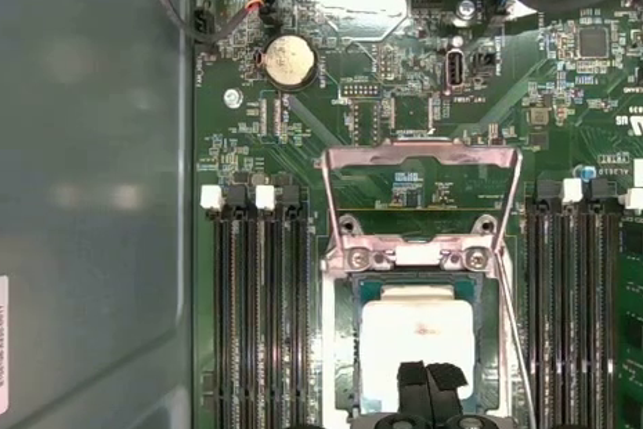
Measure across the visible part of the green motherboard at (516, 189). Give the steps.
True size ≈ 16.5 cm
Endpoints: (515, 419), (518, 10)
Size in the image = sqrt((518 - 515)^2 + (419 - 10)^2) = 409 px
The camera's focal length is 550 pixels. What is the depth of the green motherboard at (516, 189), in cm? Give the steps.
Depth = focal length * true size / size in the image = 550 * 16.5 / 409 = 22.2 cm
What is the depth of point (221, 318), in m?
0.22
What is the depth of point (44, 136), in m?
0.13
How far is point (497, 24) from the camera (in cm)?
22.2
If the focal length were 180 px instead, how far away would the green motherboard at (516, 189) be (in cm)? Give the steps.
Depth = focal length * true size / size in the image = 180 * 16.5 / 409 = 7.3 cm
